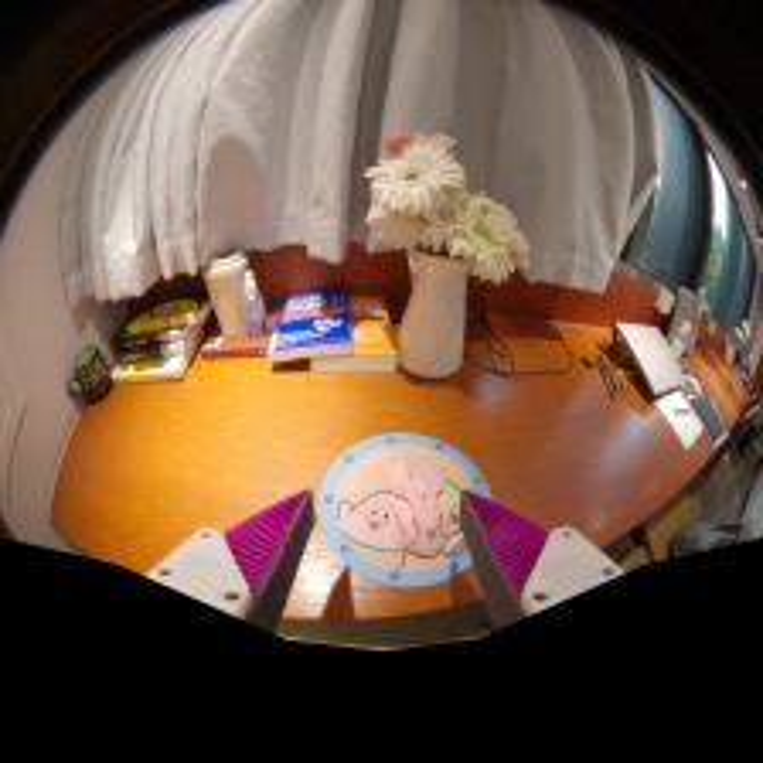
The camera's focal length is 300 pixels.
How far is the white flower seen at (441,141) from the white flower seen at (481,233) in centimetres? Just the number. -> 15.0
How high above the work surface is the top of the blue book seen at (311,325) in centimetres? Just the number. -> 6.2
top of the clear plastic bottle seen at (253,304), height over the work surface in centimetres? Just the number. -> 15.0
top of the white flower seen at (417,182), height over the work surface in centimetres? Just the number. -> 36.1
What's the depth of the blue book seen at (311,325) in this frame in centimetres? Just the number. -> 52.2
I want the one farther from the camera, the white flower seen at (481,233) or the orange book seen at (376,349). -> orange book
